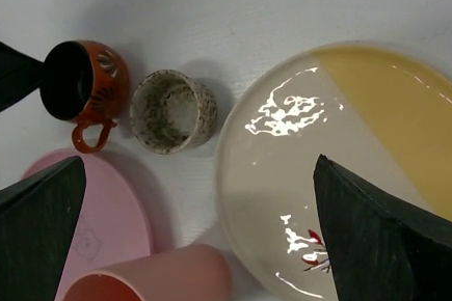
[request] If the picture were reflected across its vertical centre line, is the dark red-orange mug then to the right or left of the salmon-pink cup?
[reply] right
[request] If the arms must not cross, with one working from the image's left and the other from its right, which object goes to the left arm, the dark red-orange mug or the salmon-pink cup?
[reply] the dark red-orange mug
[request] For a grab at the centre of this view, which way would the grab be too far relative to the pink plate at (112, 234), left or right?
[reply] right
